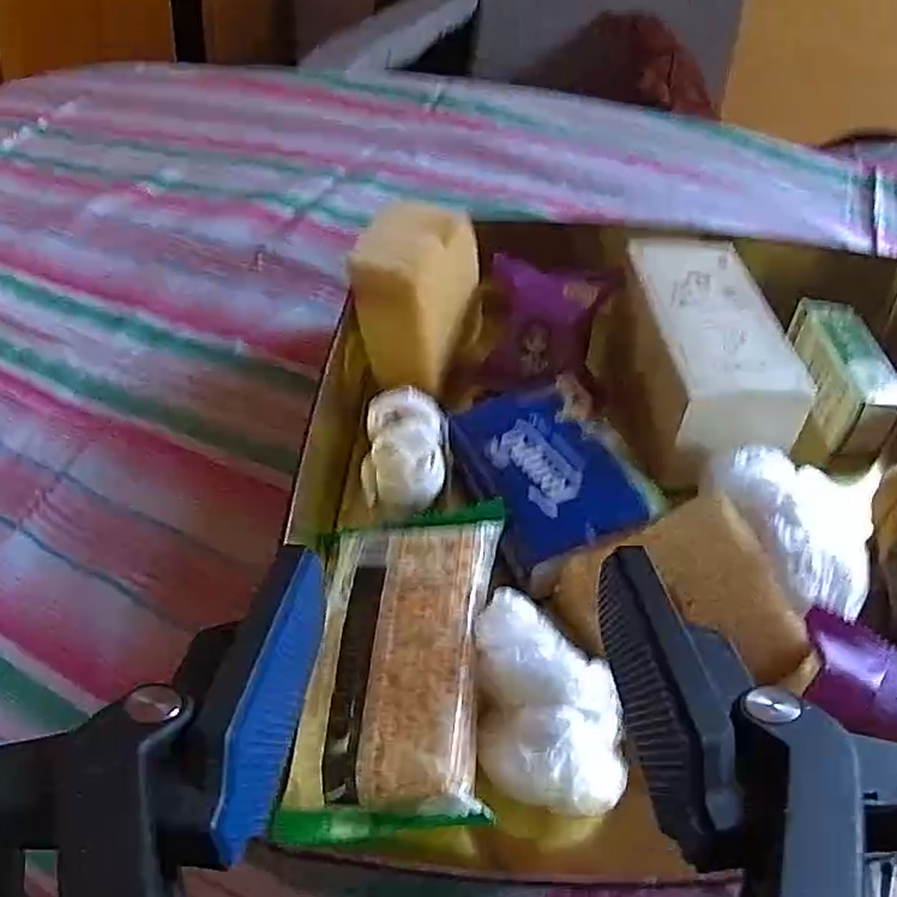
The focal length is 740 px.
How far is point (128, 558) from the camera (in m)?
0.25
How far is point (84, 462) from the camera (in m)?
0.28
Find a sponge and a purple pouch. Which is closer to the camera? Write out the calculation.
Sponge: pixel (413, 262), depth ≈ 27.7 cm
Purple pouch: pixel (872, 684), depth ≈ 16.6 cm
Compare the depths: 16.6 < 27.7
Closer: purple pouch
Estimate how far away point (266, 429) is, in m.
0.30
